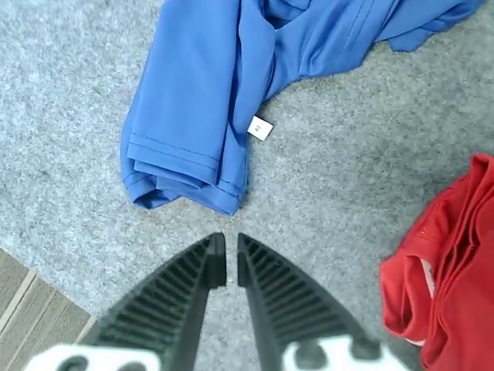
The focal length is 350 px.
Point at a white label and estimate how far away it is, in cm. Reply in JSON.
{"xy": [259, 127], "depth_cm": 21.5}
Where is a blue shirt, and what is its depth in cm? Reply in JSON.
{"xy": [221, 56], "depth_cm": 20.1}
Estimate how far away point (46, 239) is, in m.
0.233
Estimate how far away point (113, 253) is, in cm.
23.3
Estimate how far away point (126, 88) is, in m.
0.221
